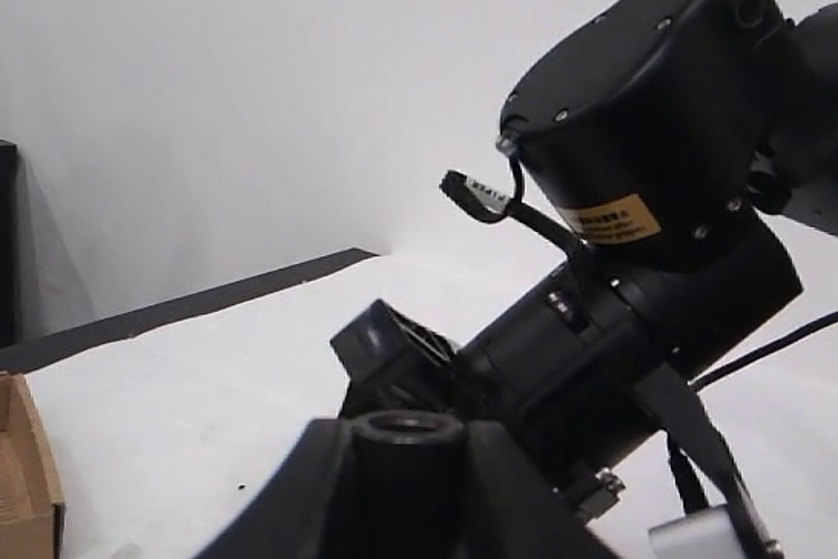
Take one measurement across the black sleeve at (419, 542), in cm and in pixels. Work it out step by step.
Actual size ≈ 1.6 cm
Endpoints: (351, 539), (461, 544)
Size in the image = sqrt((461 - 351)^2 + (544 - 539)^2) = 110 px
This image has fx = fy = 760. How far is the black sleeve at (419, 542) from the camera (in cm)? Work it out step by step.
Depth = focal length * actual size / size in the image = 760 * 1.6 / 110 = 11.1 cm
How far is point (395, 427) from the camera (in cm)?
11.3
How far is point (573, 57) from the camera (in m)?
0.24
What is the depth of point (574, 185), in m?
0.23
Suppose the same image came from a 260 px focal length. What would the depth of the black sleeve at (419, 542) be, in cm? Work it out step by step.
Depth = focal length * actual size / size in the image = 260 * 1.6 / 110 = 3.8 cm
